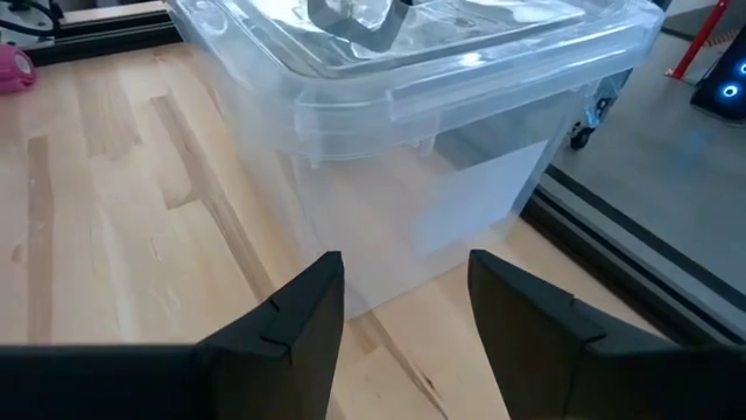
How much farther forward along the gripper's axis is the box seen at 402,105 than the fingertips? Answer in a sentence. To be level with the box seen at 402,105, the gripper must still advance 0.023 metres.
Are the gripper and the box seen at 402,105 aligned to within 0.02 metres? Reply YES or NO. NO.
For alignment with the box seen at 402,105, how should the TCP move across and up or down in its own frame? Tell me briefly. You'd move 0.001 metres to the left and 0.045 metres up.
